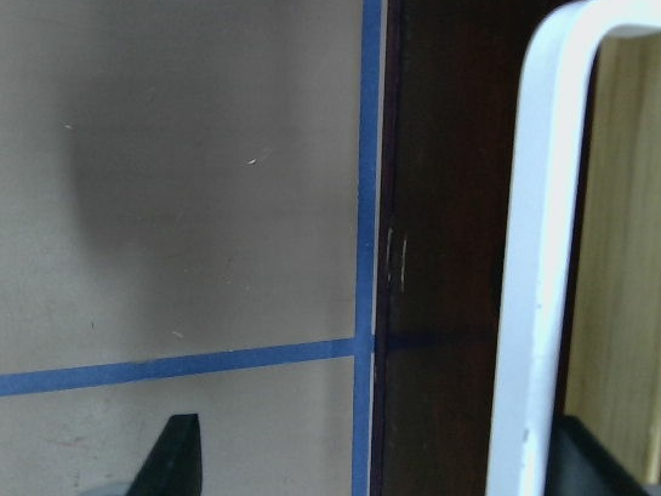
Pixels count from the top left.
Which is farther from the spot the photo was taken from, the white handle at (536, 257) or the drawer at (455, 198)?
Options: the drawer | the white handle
the drawer
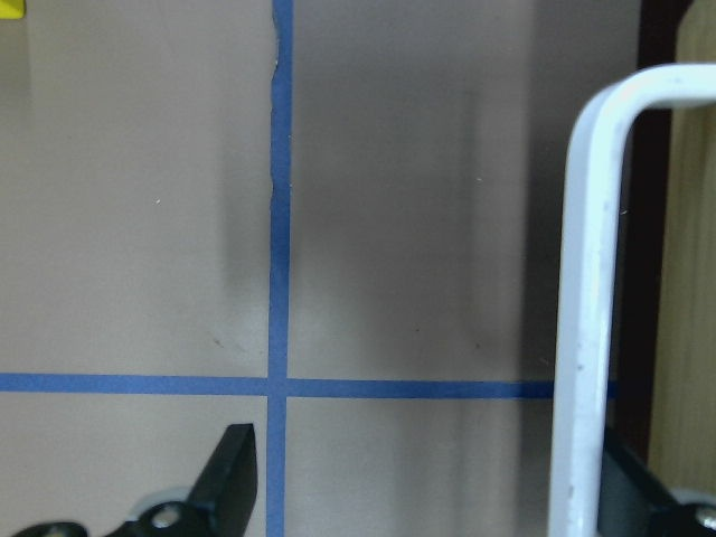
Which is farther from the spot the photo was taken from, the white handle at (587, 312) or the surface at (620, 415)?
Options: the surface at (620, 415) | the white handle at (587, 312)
the surface at (620, 415)
